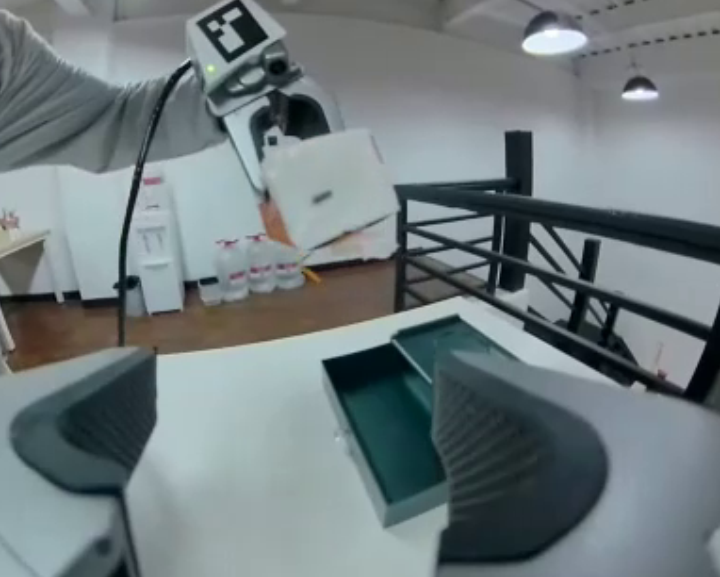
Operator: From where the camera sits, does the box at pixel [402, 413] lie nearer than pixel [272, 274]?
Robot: yes
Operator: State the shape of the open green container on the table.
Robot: The open green container is rectangular.
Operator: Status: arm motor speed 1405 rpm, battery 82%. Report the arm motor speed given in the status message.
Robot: The arm motor speed is 1405 rpm.
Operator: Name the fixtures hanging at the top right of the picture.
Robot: Pendant ceiling lamps
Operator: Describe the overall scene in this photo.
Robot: A white table in a white-walled room holds an open green box, seen between two dark ridged gripper fingers. Another robotic gripper on an arm wrapped in grey fabric holds a pale object above the table. Behind are a wooden floor, large clear bottles, a white dispenser-like unit and a black metal railing.
